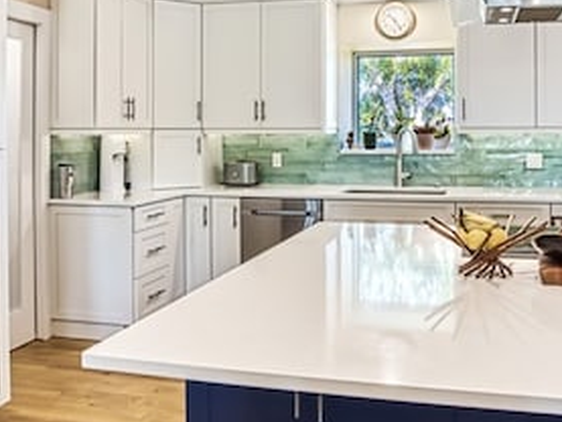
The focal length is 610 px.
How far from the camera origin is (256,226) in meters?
4.41

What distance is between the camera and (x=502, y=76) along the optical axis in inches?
153

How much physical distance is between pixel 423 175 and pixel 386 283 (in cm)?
285

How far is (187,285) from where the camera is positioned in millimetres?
4616

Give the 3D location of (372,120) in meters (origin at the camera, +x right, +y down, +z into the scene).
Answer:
(0.73, -0.71, 4.70)

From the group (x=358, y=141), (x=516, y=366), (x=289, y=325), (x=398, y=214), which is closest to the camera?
(x=516, y=366)

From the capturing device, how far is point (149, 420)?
10.2ft

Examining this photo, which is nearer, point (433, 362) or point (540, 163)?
point (433, 362)

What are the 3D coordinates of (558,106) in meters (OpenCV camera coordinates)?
(1.86, -0.69, 3.79)

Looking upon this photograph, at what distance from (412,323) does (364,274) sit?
469 mm

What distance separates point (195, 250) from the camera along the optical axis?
4.58 metres

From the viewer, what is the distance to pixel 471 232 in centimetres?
198

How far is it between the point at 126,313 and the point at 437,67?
2.74 metres

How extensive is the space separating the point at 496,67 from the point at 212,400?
314 cm

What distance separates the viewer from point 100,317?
13.9 feet

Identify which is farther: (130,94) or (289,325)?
(130,94)

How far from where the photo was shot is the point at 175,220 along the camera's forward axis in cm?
449

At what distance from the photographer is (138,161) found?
457 centimetres

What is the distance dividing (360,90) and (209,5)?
1300mm

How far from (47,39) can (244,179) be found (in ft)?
5.39

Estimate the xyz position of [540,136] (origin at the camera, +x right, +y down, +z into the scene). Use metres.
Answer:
(1.86, -0.52, 4.11)

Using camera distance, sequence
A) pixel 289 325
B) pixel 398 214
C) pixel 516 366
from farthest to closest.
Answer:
pixel 398 214, pixel 289 325, pixel 516 366

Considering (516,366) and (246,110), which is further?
(246,110)
